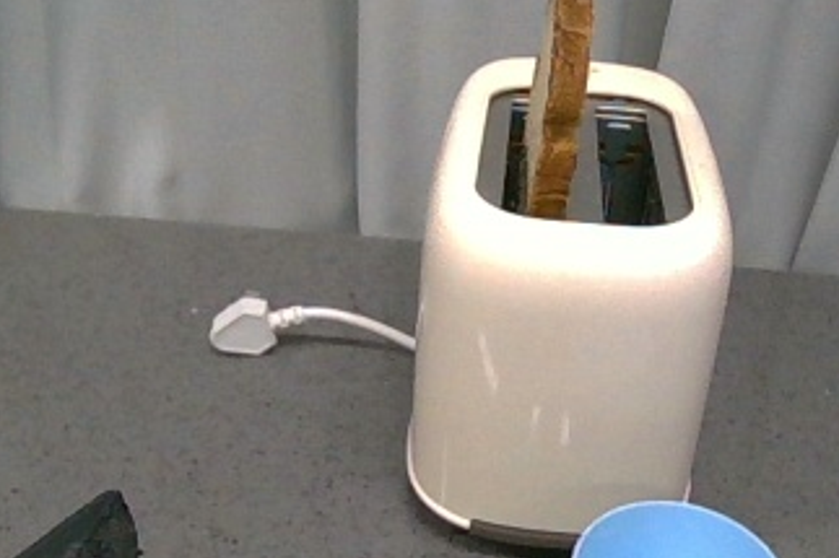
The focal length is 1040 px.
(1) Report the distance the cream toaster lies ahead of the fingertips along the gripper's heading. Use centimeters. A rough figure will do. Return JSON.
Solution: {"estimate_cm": 28}
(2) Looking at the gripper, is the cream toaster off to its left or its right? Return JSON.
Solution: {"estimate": "right"}
